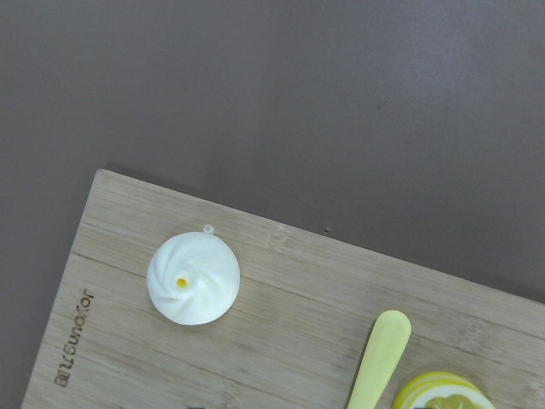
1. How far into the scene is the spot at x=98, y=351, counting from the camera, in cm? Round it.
Its depth is about 27 centimetres.
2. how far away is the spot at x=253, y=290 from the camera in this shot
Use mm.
Roughly 264 millimetres.
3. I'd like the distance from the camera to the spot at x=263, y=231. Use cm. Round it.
27 centimetres from the camera.
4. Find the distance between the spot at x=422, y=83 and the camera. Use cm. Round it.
The camera is 28 centimetres from the spot at x=422, y=83.
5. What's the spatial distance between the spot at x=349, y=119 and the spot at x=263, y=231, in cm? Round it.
Close to 10 centimetres.
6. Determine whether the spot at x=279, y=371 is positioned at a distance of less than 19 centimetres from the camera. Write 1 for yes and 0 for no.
0
